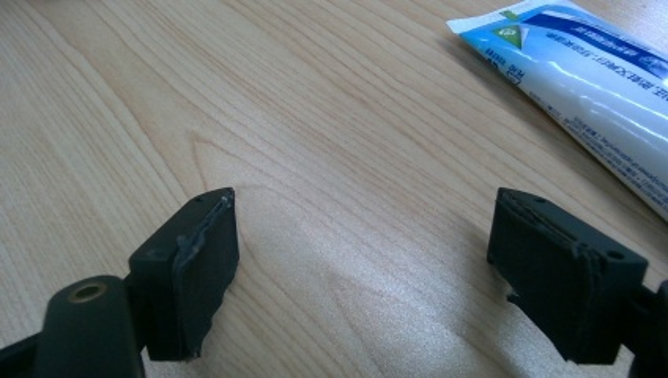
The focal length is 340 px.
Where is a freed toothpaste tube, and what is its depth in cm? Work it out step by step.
Pixel: (588, 71)
Opposite edges: (558, 120), (631, 37)
Size in pixels = √((631 - 558)² + (120 - 37)²) = 111 px
Physical size ≈ 3.9 cm
Distance from the camera = focal length · physical size / size in pixels = 340 · 3.9 / 111 = 11.9 cm
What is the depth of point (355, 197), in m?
0.11
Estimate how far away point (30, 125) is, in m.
0.13
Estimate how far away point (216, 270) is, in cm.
7.5
